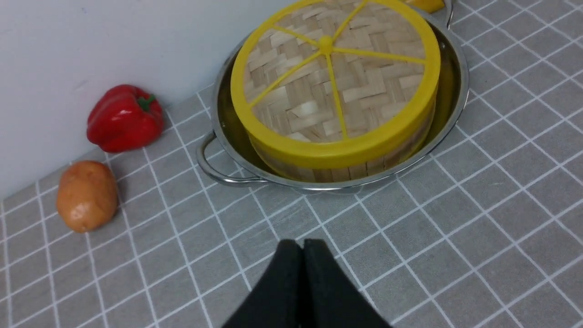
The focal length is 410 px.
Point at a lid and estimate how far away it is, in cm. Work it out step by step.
Location: (334, 75)
Endpoints: (231, 83), (436, 83)
Span in the image = 436 − 231 = 205 px
Real span ≈ 21.0 cm
Depth = focal length × real span ÷ span in the image = 410 × 21.0 ÷ 205 = 42.0 cm
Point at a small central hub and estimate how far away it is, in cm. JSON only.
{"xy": [324, 42], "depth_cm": 42.7}
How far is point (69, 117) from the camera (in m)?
0.516
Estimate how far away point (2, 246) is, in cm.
49.4
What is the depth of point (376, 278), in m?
0.391
